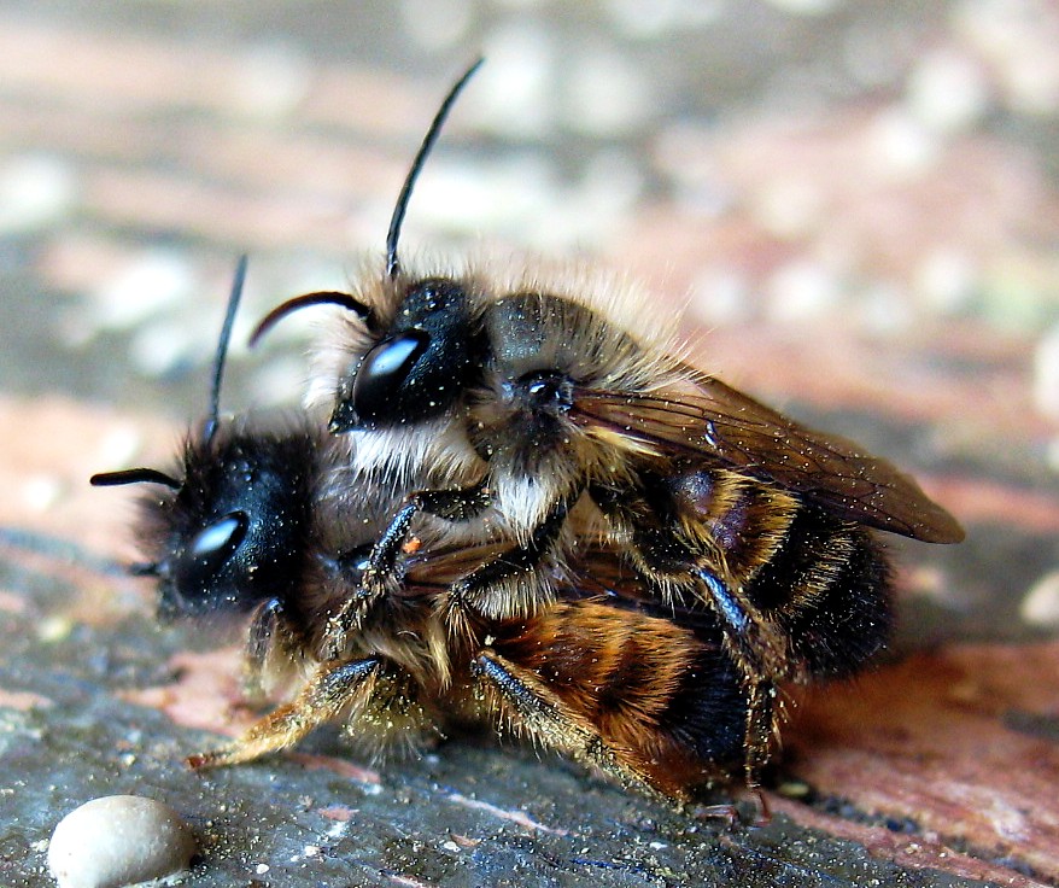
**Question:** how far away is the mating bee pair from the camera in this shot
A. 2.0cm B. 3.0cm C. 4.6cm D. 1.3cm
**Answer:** B.

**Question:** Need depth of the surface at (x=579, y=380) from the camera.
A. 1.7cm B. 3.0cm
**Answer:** B.

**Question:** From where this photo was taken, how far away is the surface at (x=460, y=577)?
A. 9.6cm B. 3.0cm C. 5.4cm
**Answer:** B.

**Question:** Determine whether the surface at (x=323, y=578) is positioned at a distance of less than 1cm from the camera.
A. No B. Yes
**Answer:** A.

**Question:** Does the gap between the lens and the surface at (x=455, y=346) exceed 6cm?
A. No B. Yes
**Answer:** A.

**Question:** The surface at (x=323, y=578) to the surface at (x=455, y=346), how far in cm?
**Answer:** 0.5cm

